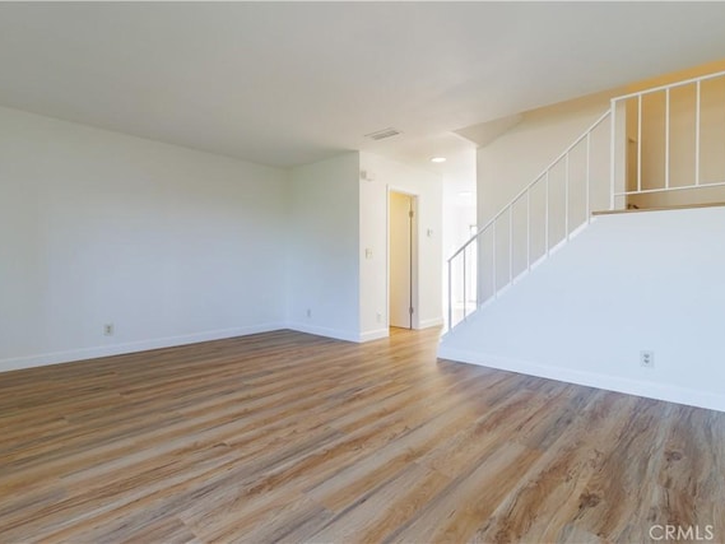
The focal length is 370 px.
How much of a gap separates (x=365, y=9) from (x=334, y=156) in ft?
9.90

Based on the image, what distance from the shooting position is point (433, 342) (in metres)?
5.01

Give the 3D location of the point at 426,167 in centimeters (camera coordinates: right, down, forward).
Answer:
(100, -165, 583)

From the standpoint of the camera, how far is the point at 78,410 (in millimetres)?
2657

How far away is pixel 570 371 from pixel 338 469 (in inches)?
95.4

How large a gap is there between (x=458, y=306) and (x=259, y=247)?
4922mm

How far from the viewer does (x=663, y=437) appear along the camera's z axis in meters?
2.29

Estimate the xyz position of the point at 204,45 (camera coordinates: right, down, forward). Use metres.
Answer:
(-1.06, -1.52, 2.44)

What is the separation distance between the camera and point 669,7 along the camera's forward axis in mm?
2131

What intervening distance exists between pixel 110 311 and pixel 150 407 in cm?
198

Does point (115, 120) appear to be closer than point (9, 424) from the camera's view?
No

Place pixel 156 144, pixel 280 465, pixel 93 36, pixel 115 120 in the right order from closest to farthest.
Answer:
pixel 280 465 → pixel 93 36 → pixel 115 120 → pixel 156 144

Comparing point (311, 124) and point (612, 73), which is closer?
point (612, 73)

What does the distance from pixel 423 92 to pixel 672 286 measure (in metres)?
2.47

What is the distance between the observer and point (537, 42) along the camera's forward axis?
246 centimetres

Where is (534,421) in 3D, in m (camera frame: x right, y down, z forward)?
(1.17, 1.01, 2.53)

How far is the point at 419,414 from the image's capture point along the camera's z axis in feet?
8.59

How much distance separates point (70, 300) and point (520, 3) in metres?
4.75

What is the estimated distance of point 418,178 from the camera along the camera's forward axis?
5.83 m

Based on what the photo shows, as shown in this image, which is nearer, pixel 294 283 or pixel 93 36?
pixel 93 36

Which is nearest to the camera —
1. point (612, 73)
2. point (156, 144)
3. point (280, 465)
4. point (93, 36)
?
point (280, 465)

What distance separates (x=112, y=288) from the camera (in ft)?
13.6

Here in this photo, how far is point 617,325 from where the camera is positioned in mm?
3073
